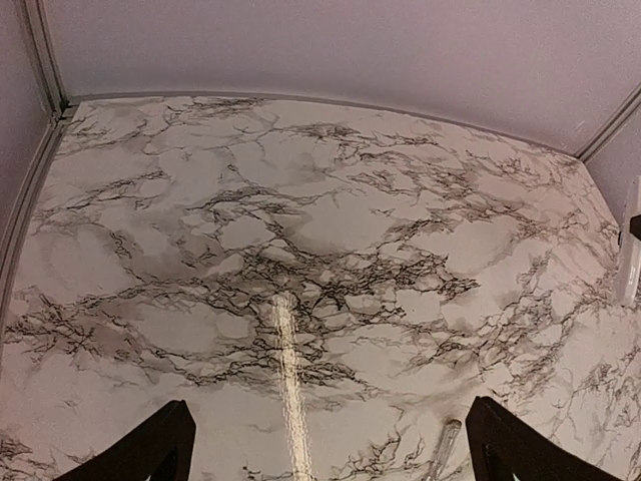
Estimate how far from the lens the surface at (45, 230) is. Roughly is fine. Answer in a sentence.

The surface at (45, 230) has a depth from the camera of 29 centimeters.

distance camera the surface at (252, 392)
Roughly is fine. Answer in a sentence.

The distance between the camera and the surface at (252, 392) comes out to 28 centimeters.

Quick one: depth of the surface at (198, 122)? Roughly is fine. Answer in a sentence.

Looking through the camera, the surface at (198, 122) is about 42 centimeters away.

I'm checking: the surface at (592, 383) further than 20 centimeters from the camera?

yes

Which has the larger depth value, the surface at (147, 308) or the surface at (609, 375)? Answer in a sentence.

From the camera's viewpoint, the farther of the surface at (147, 308) and the surface at (609, 375) is the surface at (609, 375).

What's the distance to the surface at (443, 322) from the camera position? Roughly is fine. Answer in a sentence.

The camera sees the surface at (443, 322) at a depth of 36 centimeters.

